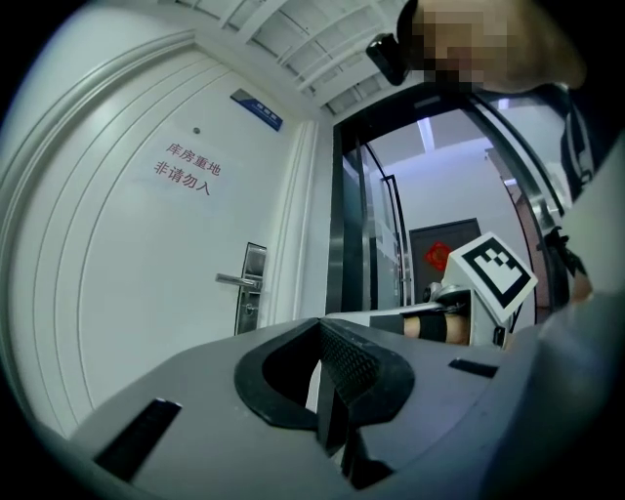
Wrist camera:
[INFO] distant one of point column 430, row 246, point column 288, row 292: Point column 430, row 246
[INFO] more distant of point column 429, row 258 / point column 292, row 192: Point column 429, row 258
[INFO] point column 305, row 156 camera depth: 26.7 inches
